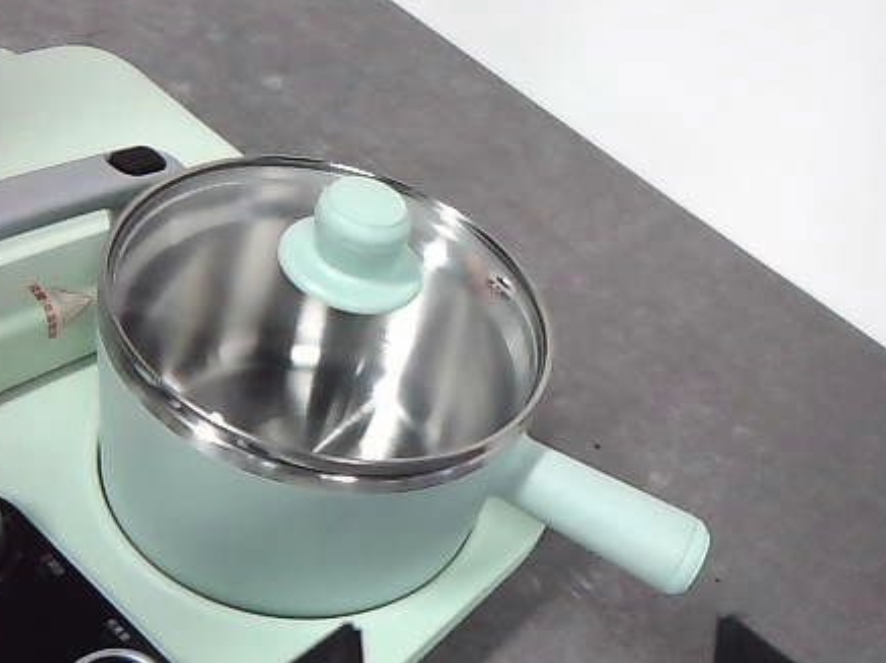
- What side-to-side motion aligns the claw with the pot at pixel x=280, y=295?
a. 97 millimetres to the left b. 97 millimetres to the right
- a. 97 millimetres to the left
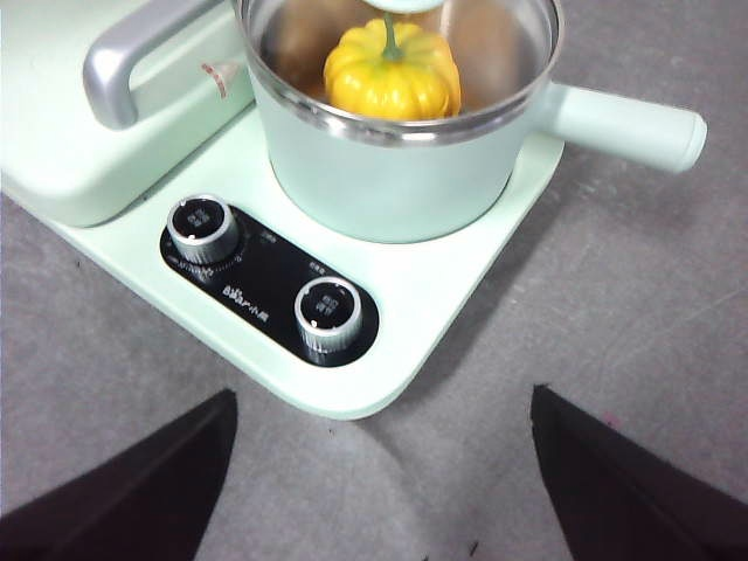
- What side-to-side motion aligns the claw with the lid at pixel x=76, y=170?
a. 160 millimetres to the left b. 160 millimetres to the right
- a. 160 millimetres to the left
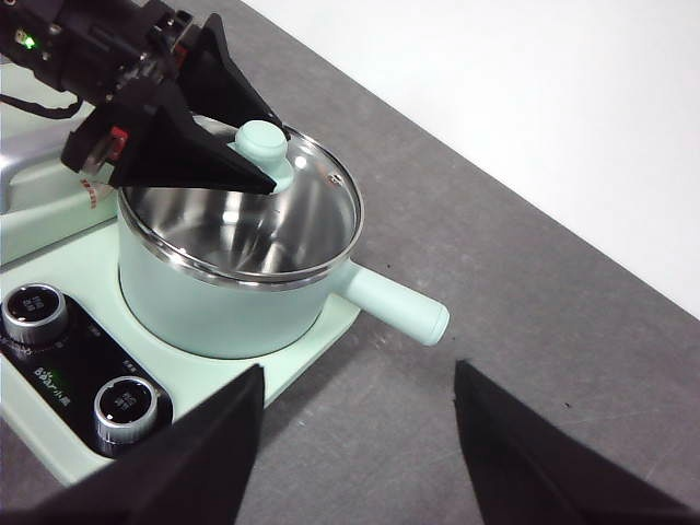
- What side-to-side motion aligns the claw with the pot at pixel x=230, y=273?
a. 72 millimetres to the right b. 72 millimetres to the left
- b. 72 millimetres to the left
